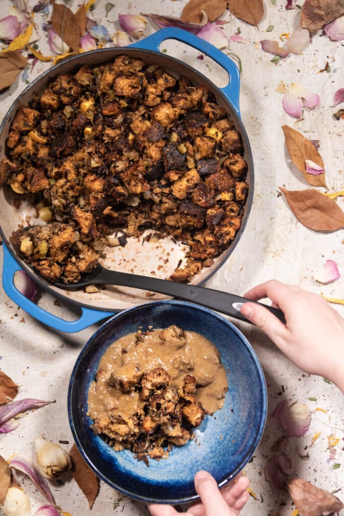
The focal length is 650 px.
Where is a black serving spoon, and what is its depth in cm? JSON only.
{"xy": [169, 289], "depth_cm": 74.5}
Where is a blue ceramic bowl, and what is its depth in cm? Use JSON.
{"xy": [212, 434], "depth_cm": 76.6}
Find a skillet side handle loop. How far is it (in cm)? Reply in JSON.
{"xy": [202, 48], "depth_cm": 75.6}
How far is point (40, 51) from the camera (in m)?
0.828
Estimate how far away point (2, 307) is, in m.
0.819
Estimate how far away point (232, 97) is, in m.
0.756
